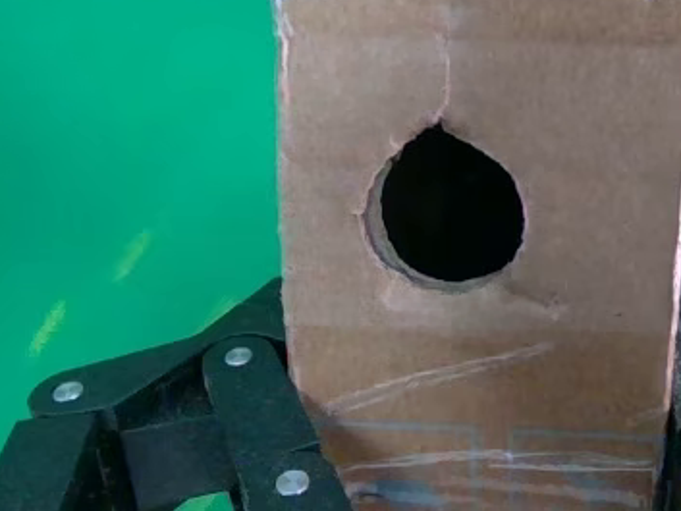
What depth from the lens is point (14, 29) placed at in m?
0.521

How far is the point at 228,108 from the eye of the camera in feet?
1.631

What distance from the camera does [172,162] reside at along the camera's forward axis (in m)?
0.503

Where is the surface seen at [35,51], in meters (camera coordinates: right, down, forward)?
(-0.175, -0.121, 0.519)

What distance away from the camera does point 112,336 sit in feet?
1.664

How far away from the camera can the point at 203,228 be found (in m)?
0.500

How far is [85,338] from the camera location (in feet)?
1.674

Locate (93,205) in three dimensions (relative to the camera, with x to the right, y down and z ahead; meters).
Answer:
(-0.139, -0.030, 0.511)

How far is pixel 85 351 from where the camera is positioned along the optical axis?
20.07 inches

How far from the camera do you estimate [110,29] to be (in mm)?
510

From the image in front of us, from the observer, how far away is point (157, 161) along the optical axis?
505 mm

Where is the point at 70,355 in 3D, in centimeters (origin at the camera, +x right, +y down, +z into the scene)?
(-15.1, 5.6, 51.2)
